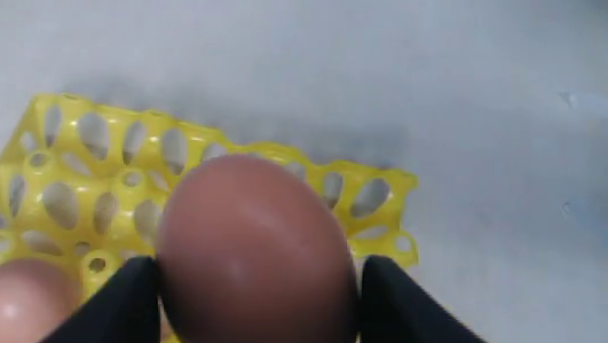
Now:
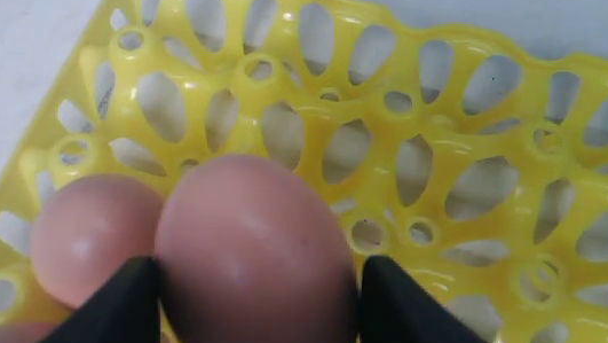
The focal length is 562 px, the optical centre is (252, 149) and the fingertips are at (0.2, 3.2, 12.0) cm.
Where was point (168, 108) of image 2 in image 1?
[65, 205]
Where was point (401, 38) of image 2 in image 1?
[230, 151]
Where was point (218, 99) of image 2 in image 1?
[102, 198]
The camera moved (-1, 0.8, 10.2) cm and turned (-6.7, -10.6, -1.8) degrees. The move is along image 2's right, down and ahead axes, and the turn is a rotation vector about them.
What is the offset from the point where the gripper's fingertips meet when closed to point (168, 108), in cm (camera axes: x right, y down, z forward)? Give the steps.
Same point in image 1: (65, 205)
Lens distortion: small
Without the rotation = (65, 205) rotated by (6.7, 10.6, 1.8) degrees = (175, 134)
Shift in y = 134 - 108 = 26 px
Pixels from centre = 134 - 149 = -15 px
Depth = (focal length * move down - pixels from centre * move ahead) / shift = (562 * 0.8 - (-15) * 10.2) / 26 = (449.6 - (-153)) / 26 = 602.6 / 26 = 23.2 cm
Right of the camera = (x - centre x) * depth / focal length = (168 - 252) * 23.2 / 562 = -3.5 cm
Down from the camera = (y - centre y) * depth / focal length = (108 - 149) * 23.2 / 562 = -1.7 cm
Offset = (right, down, depth) - fingertips = (-3.5, -1.7, 23.2) - (0.2, 3.2, 12.0) = (-3.7, -4.9, 11.2) cm
Between the fingers? no
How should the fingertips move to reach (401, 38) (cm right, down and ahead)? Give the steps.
Same point in image 1: (230, 151)
Lens distortion: small
Without the rotation = (230, 151) rotated by (6.7, 10.6, 1.8) degrees = (336, 85)
Shift in x = 336 - 401 = -65 px
Pixels from centre = 336 - 252 = 84 px
Depth = (focal length * move right - pixels from centre * move ahead) / shift = (562 * (-1) - 84 * 10.2) / (-65) = (-562 - 856.8) / (-65) = -1418.8 / (-65) = 21.8 cm
Right of the camera = (x - centre x) * depth / focal length = (401 - 252) * 21.8 / 562 = 5.8 cm
Down from the camera = (y - centre y) * depth / focal length = (38 - 149) * 21.8 / 562 = -4.3 cm
Offset = (right, down, depth) - fingertips = (5.8, -4.3, 21.8) - (0.2, 3.2, 12.0) = (5.6, -7.5, 9.8) cm
Between the fingers? no
